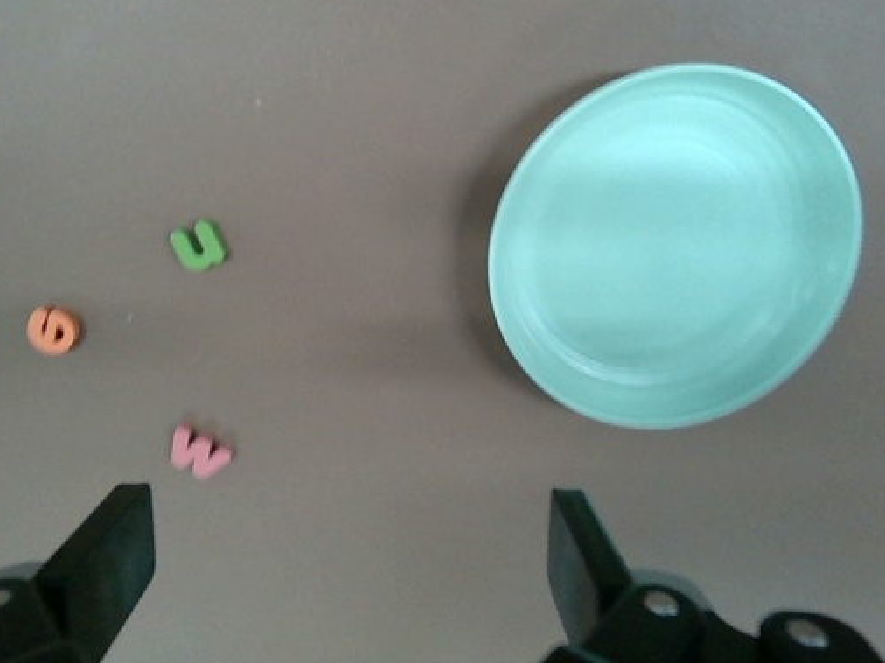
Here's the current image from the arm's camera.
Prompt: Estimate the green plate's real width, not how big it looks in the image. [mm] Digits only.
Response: 198

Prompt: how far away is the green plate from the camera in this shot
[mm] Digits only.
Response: 374

